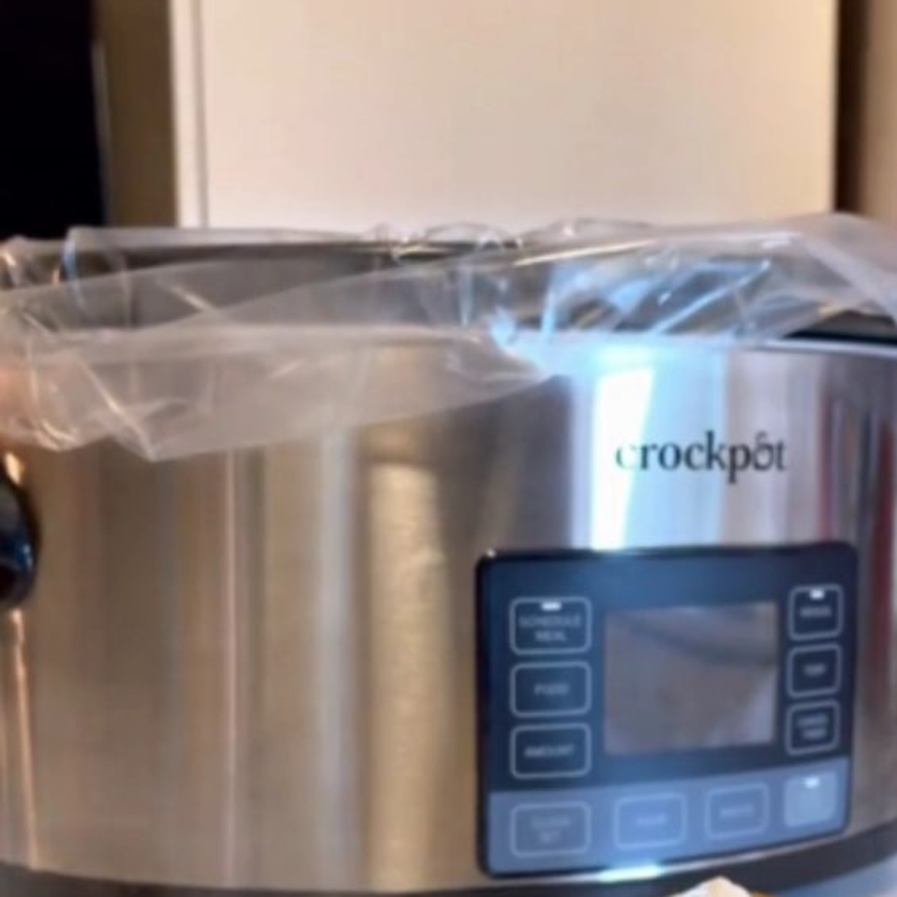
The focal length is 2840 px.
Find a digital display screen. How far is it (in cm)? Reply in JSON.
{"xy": [689, 677], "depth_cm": 87.0}
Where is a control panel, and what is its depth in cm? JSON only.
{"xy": [664, 704], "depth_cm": 86.5}
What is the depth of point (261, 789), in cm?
83.9
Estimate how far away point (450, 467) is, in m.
0.830
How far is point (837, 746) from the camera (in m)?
0.913
